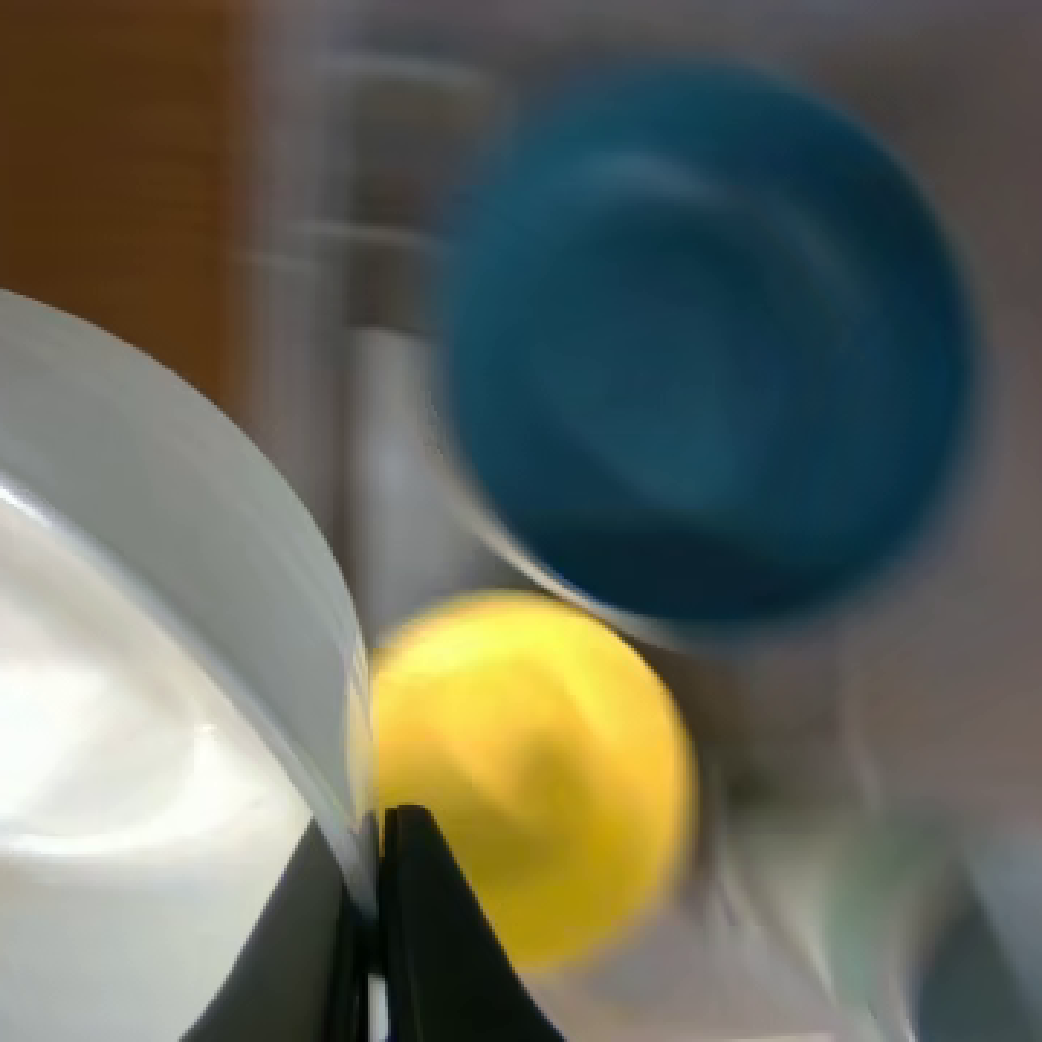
If the yellow bowl located at 531,736 stays put, which way does the round blue bowl located at 710,331 go to reach it, right or left?
=> left
Is the round blue bowl located at 710,331 too wide for a parallel gripper with a 6 in stroke? True or false?
=> true
Which way does the yellow bowl located at 531,736 have to go in the picture to reach the round blue bowl located at 710,331? Up or down?
=> up
